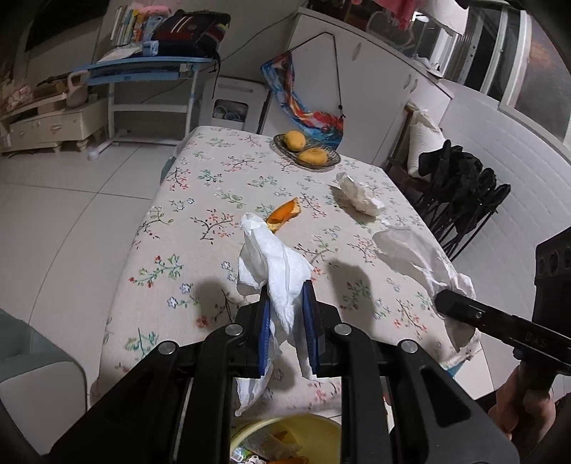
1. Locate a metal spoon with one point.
Can't see any metal spoon
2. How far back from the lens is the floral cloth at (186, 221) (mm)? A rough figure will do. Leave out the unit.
225
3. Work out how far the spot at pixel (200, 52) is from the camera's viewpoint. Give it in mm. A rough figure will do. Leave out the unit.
683
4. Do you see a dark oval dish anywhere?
Yes
